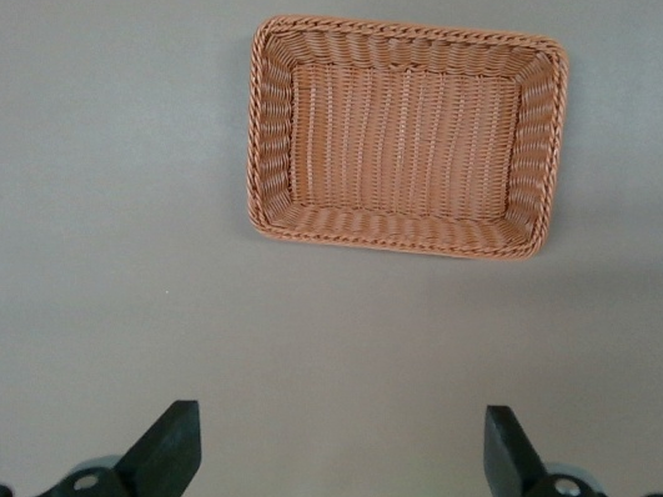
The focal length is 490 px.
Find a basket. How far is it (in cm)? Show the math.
Location: (410, 137)
Edge pixels: (249, 124), (558, 150)
Span in the image = √((558 − 249)² + (150 − 124)²) = 310 px
Actual span ≈ 34.2 cm
Distance = focal length × actual span / span in the image = 490 × 34.2 / 310 = 54.1 cm
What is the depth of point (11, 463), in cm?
69.7
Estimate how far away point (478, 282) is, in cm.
62.3
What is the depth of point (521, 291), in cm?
62.4
